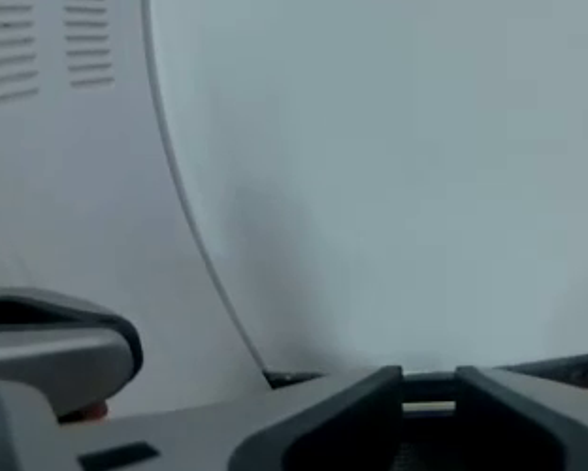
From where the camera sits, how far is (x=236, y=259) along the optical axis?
387 mm

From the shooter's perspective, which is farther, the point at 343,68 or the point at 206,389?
the point at 206,389

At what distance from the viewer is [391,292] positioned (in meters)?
0.325

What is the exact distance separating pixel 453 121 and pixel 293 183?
17.5cm

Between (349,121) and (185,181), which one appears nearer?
(349,121)

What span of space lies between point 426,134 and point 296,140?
0.129 metres

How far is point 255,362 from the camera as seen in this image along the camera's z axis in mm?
464

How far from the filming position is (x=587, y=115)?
153 millimetres

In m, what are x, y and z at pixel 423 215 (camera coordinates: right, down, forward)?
(0.128, -0.020, 0.268)

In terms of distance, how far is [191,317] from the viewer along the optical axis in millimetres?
378

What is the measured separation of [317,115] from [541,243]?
0.906ft

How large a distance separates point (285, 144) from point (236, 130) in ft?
0.189

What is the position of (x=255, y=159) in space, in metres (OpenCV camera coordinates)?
(-0.043, -0.080, 0.316)

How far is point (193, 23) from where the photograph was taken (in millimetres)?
281

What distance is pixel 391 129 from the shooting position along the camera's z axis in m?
0.245

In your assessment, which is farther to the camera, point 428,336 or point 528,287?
point 428,336

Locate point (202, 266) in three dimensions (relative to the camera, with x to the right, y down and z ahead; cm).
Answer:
(-12.1, 4.0, 40.0)

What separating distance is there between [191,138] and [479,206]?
0.326m

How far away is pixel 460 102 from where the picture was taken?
0.207 m

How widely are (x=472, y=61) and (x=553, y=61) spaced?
7.8 cm

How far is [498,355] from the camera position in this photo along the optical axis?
30.8 cm
